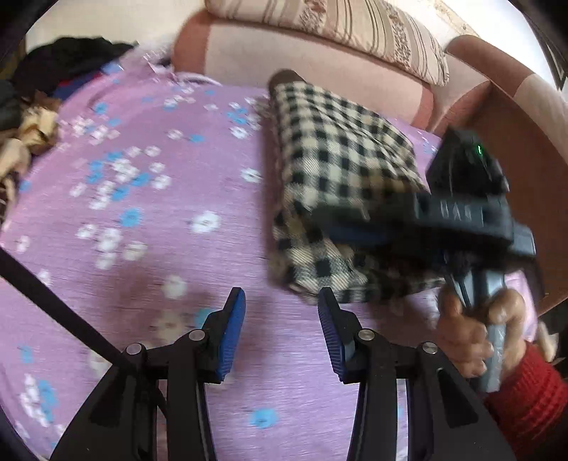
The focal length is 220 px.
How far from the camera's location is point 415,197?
9.1 cm

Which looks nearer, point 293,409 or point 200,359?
point 200,359

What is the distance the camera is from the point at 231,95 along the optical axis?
1.219 feet

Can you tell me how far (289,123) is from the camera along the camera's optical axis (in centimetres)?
23.9

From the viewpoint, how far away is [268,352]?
156 mm

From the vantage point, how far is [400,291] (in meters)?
0.206

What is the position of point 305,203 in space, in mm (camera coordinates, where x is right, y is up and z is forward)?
(19, 28, 180)

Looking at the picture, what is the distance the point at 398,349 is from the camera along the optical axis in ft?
0.233

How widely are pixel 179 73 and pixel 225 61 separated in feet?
0.404

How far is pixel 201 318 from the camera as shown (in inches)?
6.22

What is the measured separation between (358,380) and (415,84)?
76.5 centimetres

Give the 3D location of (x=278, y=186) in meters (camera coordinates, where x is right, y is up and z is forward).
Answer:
(-0.005, 0.061, 0.257)

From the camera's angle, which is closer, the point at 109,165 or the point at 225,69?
the point at 109,165

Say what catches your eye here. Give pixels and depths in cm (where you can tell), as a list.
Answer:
- folded black-and-cream checked garment (337, 141): 22.1 cm
- striped cushion (355, 25)
- purple flowered sheet (142, 213): 19.3 cm
- armrest (514, 141)

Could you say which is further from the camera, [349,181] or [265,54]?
[265,54]

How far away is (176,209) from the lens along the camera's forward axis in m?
0.207

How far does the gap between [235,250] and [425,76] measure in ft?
2.425

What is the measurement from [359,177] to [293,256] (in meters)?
0.113
